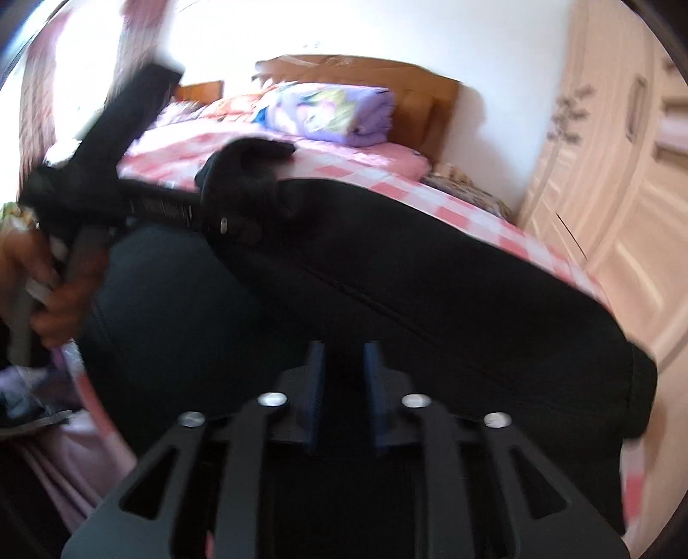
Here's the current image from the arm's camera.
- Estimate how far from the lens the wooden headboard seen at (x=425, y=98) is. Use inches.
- 49.6 in
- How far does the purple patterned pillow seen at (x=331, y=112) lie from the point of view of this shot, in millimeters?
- 1058 mm
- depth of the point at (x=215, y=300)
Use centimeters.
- 17.6 cm
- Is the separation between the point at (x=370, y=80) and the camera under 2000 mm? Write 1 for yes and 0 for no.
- 1
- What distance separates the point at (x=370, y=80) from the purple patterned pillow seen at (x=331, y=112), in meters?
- 0.645 m
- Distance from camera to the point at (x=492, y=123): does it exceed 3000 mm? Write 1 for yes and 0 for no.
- 0
